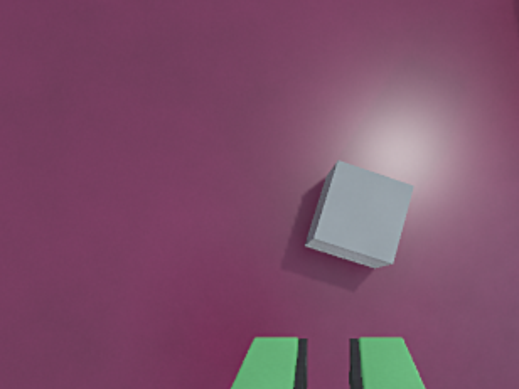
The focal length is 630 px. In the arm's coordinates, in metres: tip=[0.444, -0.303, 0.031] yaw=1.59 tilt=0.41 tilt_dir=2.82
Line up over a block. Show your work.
Block: pixel (359, 216)
Spot straight below the gripper: (280, 332)
Offset right in the image: about 0.025 m
Offset up in the image: about 0.042 m
Image right, in the arm's axes = (cos(yaw), sin(yaw)) = (cos(1.59), sin(1.59)) = (-0.019, 1.000)
Image up, in the arm's axes = (-sin(yaw), cos(yaw)) = (-1.000, -0.019)
Move = offset right * image right + offset up * image up = 0.025 * (-0.019, 1.000) + 0.042 * (-1.000, -0.019) = (-0.042, 0.024) m
Goal = tip + move = (0.444, -0.303) + (-0.042, 0.024) = (0.402, -0.279) m
Length of the move = sqrt((-0.042)^2 + 0.024^2) = 0.048 m
Lined up before the move (within 0.02 m)? 0.048 >= 0.02, so no
